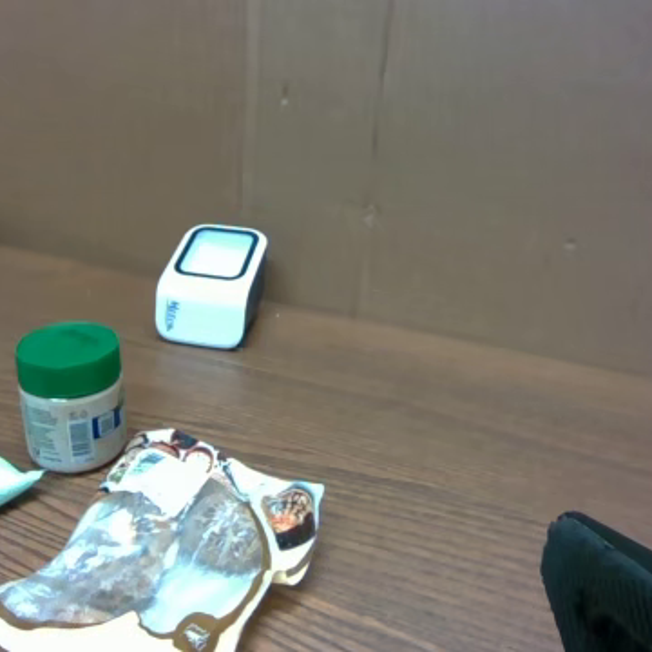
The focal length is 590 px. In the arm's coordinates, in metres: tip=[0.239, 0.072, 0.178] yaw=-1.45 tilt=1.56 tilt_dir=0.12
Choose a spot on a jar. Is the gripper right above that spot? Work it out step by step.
Jar: at (67, 352)
Going straight down, the gripper lands: below the image
Error right in the image ≈ -0.121 m
Error up in the image ≈ 0.258 m
Image right, in the arm's axes = (cos(yaw), sin(yaw)) = (cos(-1.45), sin(-1.45)) = (0.121, -0.993)
Image up, in the arm's axes = (-sin(yaw), cos(yaw)) = (0.993, 0.121)
Move = error right · image right + error up · image up = -0.121 · (0.121, -0.993) + 0.258 · (0.993, 0.121) = (0.242, 0.151) m
New position = tip + move = (0.239, 0.072) + (0.242, 0.151) = (0.481, 0.223) m
Length of the move = √(0.242² + 0.151²) = 0.285 m
Lined up (within 0.02 m)? 0.285 ≥ 0.02, so no
